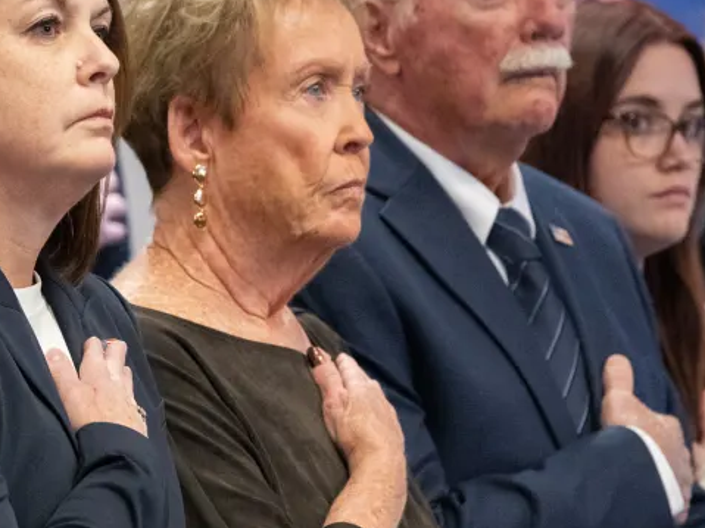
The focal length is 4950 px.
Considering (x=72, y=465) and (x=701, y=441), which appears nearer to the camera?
(x=72, y=465)

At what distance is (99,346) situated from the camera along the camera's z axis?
13.9 feet

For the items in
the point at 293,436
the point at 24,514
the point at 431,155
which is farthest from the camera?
the point at 431,155

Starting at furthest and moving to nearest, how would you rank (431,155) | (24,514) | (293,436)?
(431,155) → (293,436) → (24,514)

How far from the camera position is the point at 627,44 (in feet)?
22.2

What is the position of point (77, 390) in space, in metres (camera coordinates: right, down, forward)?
(-0.23, 0.11, 4.14)

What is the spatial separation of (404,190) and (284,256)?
704 millimetres

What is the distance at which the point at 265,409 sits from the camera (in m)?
4.89

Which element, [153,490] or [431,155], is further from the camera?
[431,155]

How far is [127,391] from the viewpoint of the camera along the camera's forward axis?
419cm

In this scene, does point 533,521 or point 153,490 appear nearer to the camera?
point 153,490

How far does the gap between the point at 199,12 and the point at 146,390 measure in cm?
69

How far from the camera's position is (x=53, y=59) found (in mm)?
4166

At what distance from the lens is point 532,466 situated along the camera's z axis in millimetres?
5509

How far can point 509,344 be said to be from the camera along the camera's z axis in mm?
5578

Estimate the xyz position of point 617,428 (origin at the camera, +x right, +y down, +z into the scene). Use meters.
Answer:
(0.30, 0.18, 5.55)

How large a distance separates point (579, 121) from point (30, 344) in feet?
9.22

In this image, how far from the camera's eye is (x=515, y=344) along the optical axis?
220 inches

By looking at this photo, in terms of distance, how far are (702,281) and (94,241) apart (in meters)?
2.55

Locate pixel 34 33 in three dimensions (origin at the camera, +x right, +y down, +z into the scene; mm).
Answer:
(-269, -196, 4189)

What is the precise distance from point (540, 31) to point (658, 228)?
0.85 metres

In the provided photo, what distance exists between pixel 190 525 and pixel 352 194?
1.49ft

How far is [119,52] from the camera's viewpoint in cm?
451
